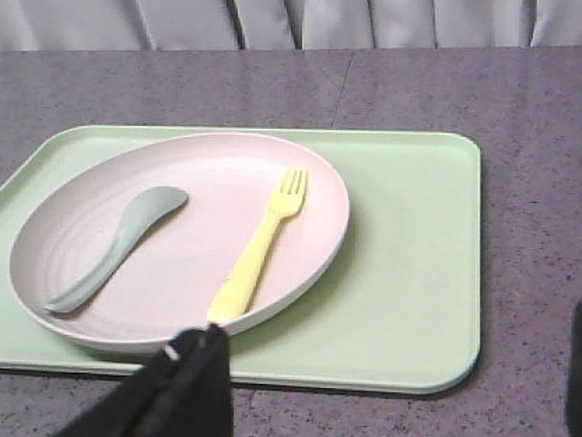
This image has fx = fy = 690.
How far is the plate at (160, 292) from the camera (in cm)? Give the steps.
Actual span: about 22.0 cm
Opposite edges: (9, 276), (349, 205)
Apparent span = sqrt((349 - 9)^2 + (276 - 205)^2) = 347 px
Depth = focal length * actual span / apparent span = 690 * 22.0 / 347 = 43.7 cm
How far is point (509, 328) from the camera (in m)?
0.418
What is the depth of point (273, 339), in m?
0.417
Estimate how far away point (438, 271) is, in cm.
45.9
